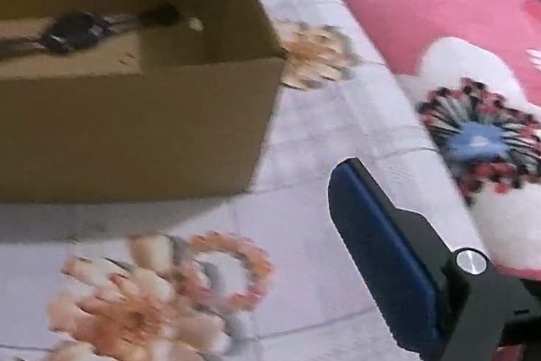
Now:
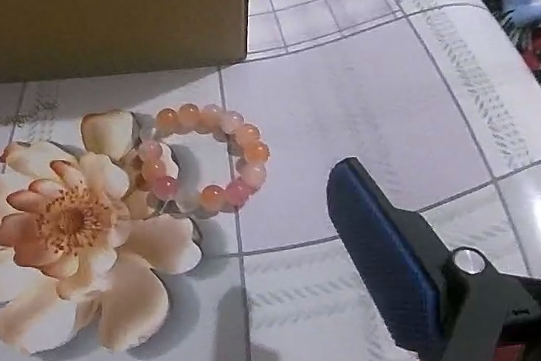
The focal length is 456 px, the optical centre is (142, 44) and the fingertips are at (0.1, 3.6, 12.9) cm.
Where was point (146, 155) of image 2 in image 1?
[186, 272]
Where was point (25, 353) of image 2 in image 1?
out of view
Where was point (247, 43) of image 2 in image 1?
[252, 179]
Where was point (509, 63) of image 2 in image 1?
[447, 198]
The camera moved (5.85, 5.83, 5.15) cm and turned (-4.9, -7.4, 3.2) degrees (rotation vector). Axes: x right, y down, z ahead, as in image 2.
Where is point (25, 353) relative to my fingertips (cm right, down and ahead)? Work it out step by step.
Same point in image 1: out of view, so can't triangulate
Estimated depth ≈ 12.8 cm
Right of the camera ≈ -4.1 cm
Down from the camera ≈ 10.8 cm
From the fingertips = (right, down, depth) - fingertips = (-4.1, 10.8, 12.8) - (0.1, 3.6, 12.9) = (-4.2, 7.2, -0.1) cm
Would closing now pinch that exact spot? no
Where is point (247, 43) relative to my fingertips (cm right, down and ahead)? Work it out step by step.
Same point in image 1: (252, 179)
Lens distortion: too large to triangulate
Estimated depth ≈ 22.6 cm
Right of the camera = (x - centre x) · depth / focal length = (247 - 142) · 22.6 / 456 = 5.2 cm
Down from the camera = (y - centre y) · depth / focal length = (43 - 44) · 22.6 / 456 = 0.0 cm
From the fingertips = (right, down, depth) - fingertips = (5.2, 0.0, 22.6) - (0.1, 3.6, 12.9) = (5.1, -3.6, 9.7) cm
Would closing now pinch that exact spot? no
